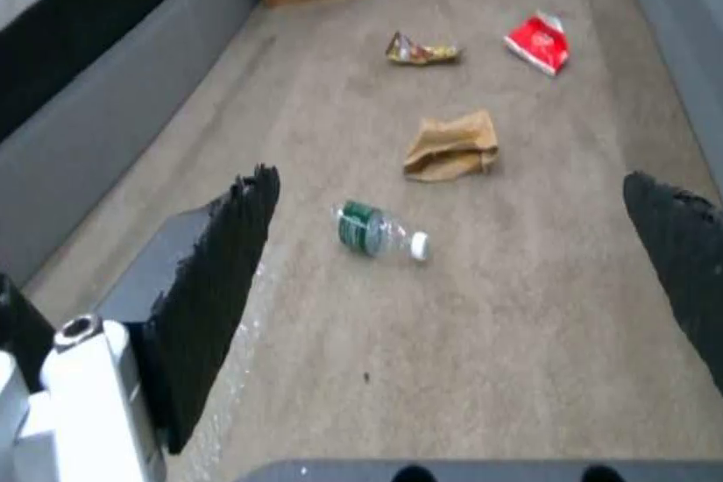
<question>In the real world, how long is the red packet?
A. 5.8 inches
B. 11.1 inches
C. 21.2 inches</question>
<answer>A. 5.8 inches</answer>
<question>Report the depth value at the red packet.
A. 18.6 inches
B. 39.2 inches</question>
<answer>B. 39.2 inches</answer>
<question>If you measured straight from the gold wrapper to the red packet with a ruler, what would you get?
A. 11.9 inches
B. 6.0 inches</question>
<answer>A. 11.9 inches</answer>
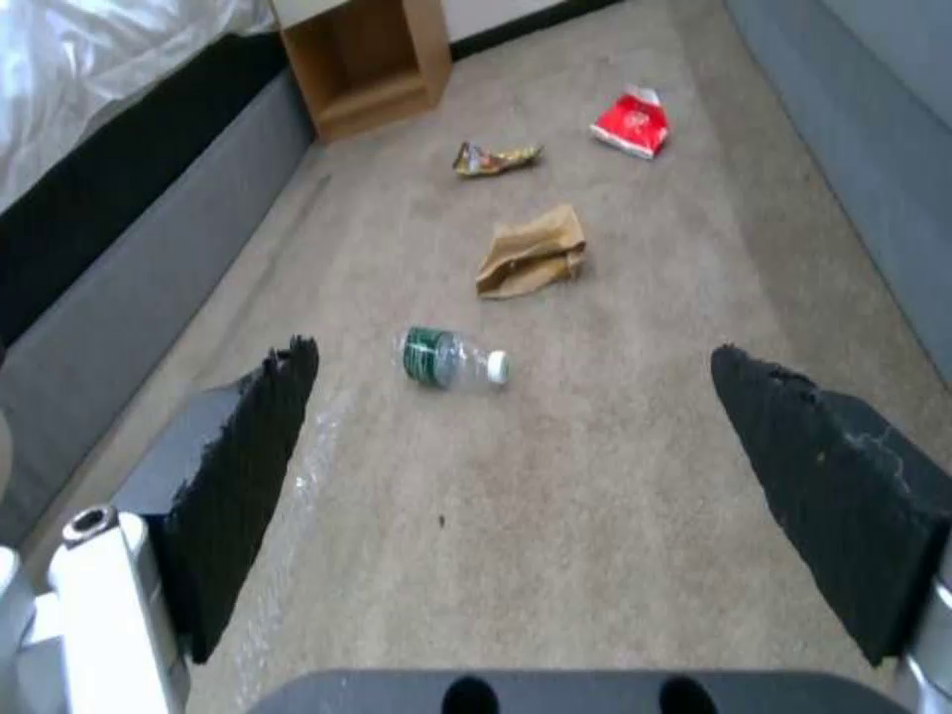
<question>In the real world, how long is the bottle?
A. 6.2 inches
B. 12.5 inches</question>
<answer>A. 6.2 inches</answer>
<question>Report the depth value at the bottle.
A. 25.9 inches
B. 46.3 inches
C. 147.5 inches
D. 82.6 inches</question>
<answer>A. 25.9 inches</answer>
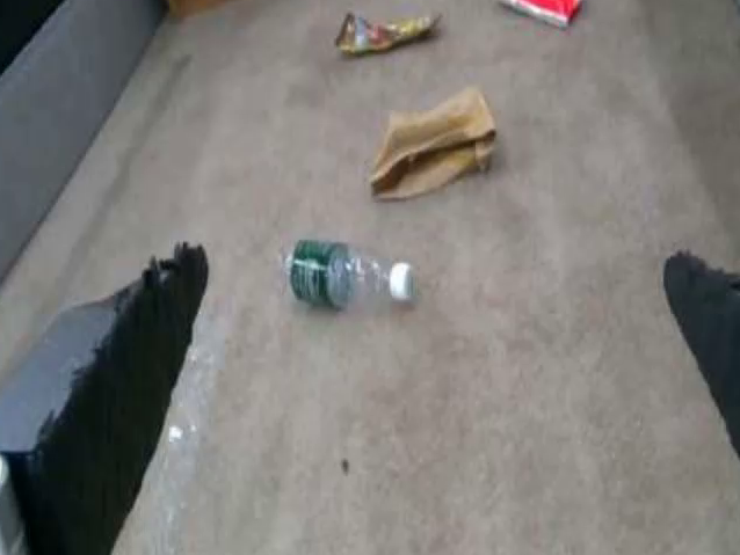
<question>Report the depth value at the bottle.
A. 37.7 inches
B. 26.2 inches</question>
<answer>B. 26.2 inches</answer>
